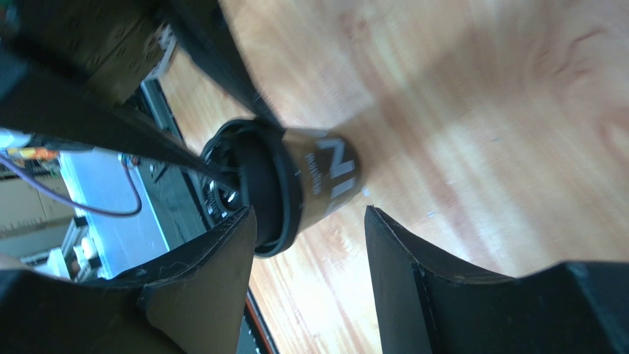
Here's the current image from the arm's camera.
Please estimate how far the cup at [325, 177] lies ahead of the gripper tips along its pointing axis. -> That'd be 4.4 cm.
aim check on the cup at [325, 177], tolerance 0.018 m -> No
